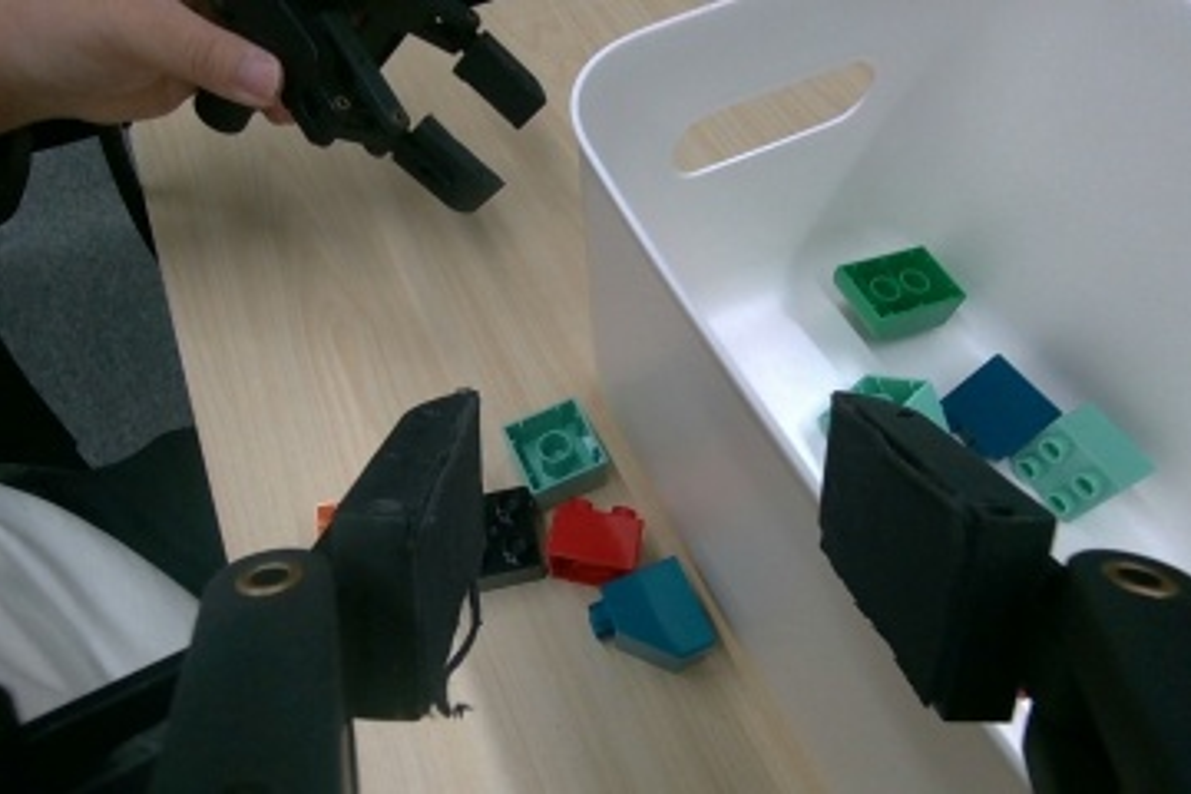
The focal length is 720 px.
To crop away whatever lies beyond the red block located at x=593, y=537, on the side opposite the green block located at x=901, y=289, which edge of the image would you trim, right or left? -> left
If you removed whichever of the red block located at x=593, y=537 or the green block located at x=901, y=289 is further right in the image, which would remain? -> the red block
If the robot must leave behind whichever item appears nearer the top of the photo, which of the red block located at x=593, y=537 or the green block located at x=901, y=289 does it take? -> the red block
